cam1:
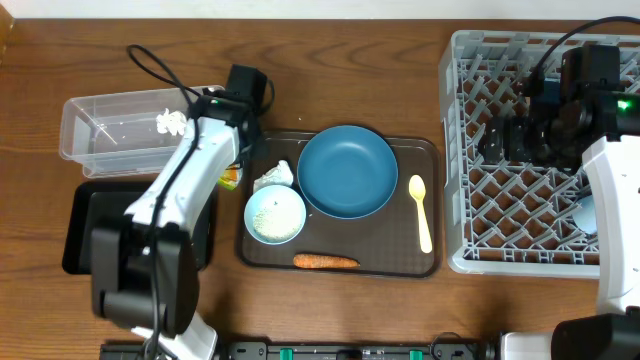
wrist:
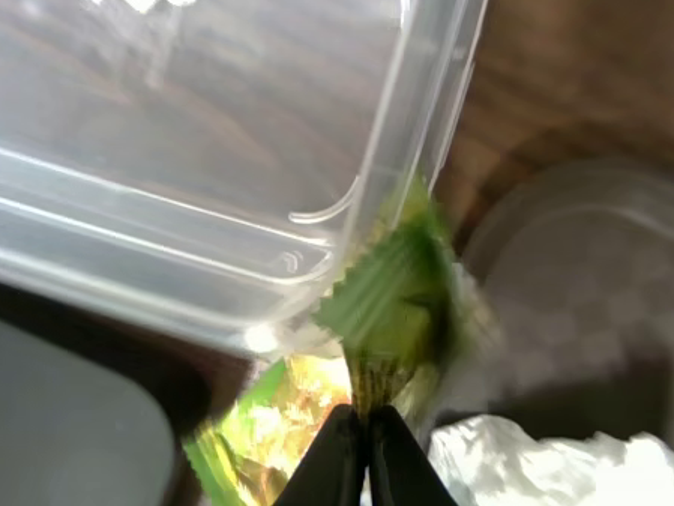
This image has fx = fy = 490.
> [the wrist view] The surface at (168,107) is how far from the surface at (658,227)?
approximately 18.6 cm
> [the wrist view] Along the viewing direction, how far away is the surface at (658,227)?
approximately 16.7 cm
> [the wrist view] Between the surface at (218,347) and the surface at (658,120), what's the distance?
approximately 18.6 cm
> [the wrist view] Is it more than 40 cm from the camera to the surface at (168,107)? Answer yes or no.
no
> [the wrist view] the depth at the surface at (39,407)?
approximately 21.5 cm
